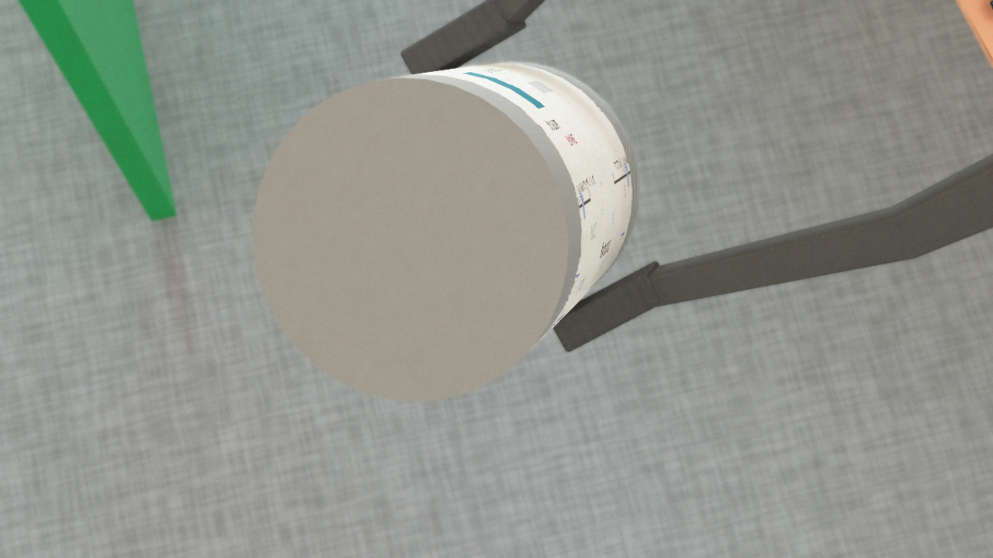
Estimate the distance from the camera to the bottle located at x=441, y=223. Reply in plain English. About 12.3 inches from the camera.
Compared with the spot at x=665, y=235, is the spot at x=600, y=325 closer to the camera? yes
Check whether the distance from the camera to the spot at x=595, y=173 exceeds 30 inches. no
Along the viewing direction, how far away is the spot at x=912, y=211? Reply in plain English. It's about 13.9 inches away.
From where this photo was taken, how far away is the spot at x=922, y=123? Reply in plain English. Close to 51.2 inches.
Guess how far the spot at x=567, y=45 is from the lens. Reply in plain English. Estimated at 52.0 inches.
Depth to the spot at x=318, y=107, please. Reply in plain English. I'd estimate 12.3 inches.
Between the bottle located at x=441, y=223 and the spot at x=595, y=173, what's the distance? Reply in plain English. Somewhere around 1.9 inches.
